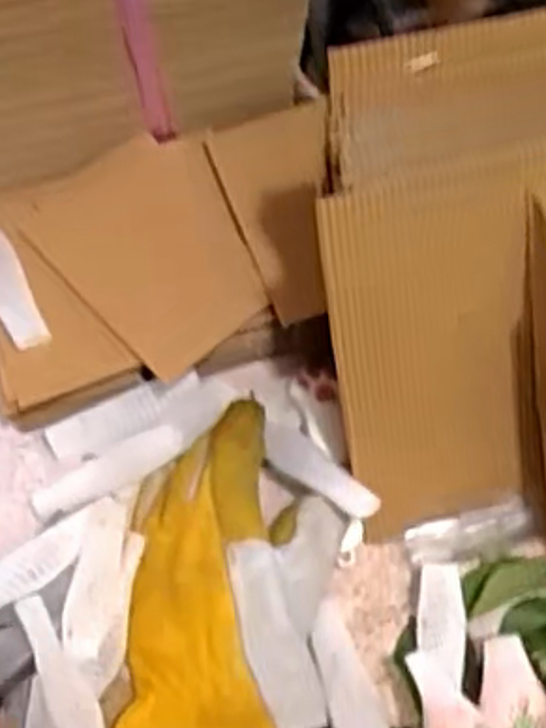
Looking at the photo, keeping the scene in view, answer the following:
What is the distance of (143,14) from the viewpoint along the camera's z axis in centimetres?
60.0

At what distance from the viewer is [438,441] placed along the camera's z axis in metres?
0.59

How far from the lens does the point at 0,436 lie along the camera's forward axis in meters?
0.62

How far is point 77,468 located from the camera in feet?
1.98

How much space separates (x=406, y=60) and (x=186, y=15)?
0.648 feet

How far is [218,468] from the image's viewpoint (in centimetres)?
52.9

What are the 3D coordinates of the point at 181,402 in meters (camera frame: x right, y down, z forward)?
(-0.051, 0.022, 0.602)

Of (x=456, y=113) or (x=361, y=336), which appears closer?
(x=456, y=113)

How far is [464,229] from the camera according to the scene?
0.47m

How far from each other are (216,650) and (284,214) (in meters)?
0.25

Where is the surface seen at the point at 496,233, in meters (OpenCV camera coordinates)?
(0.099, -0.058, 0.476)

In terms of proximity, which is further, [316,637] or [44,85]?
[44,85]

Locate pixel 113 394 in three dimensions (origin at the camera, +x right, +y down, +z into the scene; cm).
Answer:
(-9.0, 1.8, 61.0)

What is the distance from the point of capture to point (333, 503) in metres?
0.54

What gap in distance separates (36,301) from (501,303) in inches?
10.32

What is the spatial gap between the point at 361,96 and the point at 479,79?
53mm

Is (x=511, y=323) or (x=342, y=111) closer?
(x=342, y=111)

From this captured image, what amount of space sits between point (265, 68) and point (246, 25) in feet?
0.10

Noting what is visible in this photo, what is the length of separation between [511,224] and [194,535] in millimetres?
210

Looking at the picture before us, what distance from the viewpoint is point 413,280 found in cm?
50.1

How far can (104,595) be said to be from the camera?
1.727 ft

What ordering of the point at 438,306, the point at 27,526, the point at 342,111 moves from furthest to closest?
the point at 27,526 → the point at 438,306 → the point at 342,111

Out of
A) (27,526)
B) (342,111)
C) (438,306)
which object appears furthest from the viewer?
(27,526)
